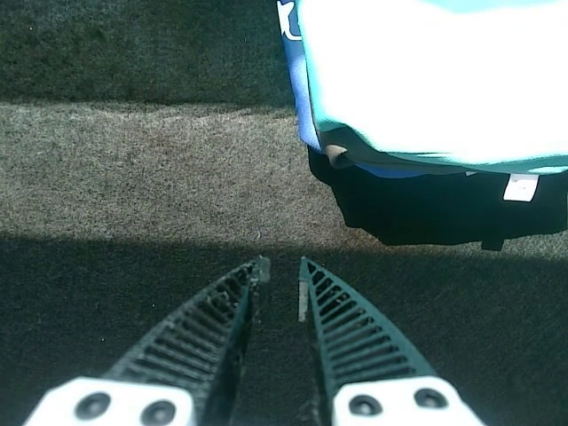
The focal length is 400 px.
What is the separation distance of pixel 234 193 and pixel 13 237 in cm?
14.1

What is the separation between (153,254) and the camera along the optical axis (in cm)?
26.1

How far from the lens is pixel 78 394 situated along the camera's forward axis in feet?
0.247

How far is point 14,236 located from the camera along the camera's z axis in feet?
0.838

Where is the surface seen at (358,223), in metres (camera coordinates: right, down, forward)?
(0.052, 0.010, 0.270)

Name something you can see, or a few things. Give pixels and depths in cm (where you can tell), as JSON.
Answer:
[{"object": "blue shirt", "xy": [303, 89]}, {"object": "turquoise shirt", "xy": [425, 80], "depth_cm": 18.8}]

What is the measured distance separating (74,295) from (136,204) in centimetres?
6.9

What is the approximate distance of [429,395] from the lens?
7.9cm

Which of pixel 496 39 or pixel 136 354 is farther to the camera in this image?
pixel 496 39

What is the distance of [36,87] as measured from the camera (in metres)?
0.259

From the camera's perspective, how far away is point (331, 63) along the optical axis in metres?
0.192

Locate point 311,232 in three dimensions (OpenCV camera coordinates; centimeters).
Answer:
(2.1, 1.6, 26.7)

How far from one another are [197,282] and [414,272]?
0.144 meters

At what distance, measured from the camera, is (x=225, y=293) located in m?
0.115

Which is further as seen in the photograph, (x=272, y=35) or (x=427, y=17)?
(x=272, y=35)

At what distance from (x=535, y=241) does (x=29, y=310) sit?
1.099 feet

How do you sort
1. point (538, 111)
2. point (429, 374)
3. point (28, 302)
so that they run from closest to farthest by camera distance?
1. point (429, 374)
2. point (538, 111)
3. point (28, 302)

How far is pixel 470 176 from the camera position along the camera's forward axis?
0.273 metres
